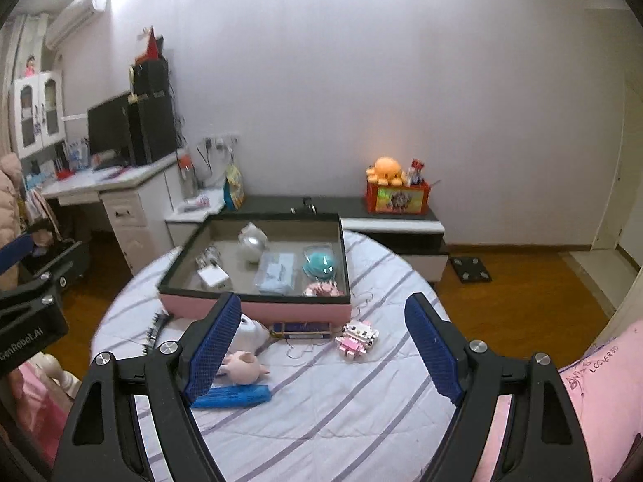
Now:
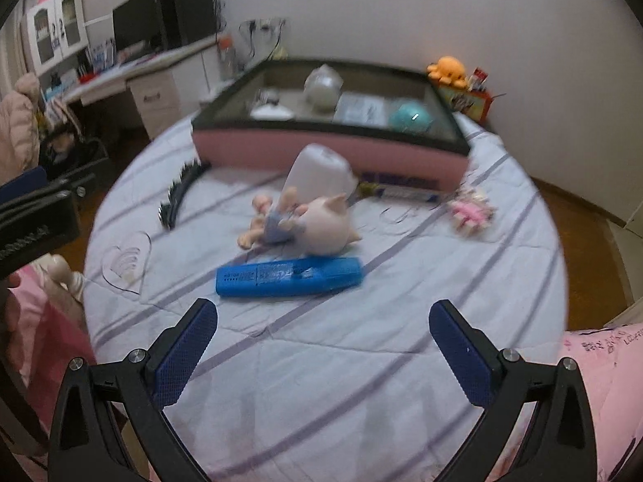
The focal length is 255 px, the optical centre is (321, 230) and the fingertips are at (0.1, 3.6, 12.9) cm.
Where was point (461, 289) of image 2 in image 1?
[341, 400]
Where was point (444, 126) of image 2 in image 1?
[340, 271]
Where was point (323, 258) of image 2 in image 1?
[245, 386]
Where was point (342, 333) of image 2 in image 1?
[259, 428]
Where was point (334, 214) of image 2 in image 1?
[246, 362]
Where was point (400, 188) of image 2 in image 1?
[300, 333]
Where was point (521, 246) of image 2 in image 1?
[405, 357]
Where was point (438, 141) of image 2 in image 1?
[322, 299]
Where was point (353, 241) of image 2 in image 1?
[265, 374]
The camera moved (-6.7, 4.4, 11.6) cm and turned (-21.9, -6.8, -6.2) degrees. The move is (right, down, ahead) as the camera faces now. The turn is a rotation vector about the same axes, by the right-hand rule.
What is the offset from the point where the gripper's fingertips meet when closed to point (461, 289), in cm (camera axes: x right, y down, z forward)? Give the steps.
Same point in image 1: (341, 400)
Lens distortion: too large to triangulate
Estimated depth ≈ 16.6 cm
Right of the camera ≈ 10.4 cm
Down from the camera ≈ 4.4 cm
Offset = (right, down, depth) - fingertips = (10.4, 4.4, 16.6) - (0.1, 3.6, 12.9) = (10.3, 0.8, 3.7) cm
Is that point where the fingertips would close? no
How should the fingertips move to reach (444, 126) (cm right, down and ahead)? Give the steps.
Same point in image 1: (340, 271)
Lens distortion: too large to triangulate
Estimated depth ≈ 26.1 cm
Right of the camera ≈ 14.7 cm
Down from the camera ≈ -12.4 cm
Offset = (right, down, depth) - fingertips = (14.7, -12.4, 26.1) - (0.1, 3.6, 12.9) = (14.6, -16.0, 13.2) cm
Is that point where the fingertips would close? no
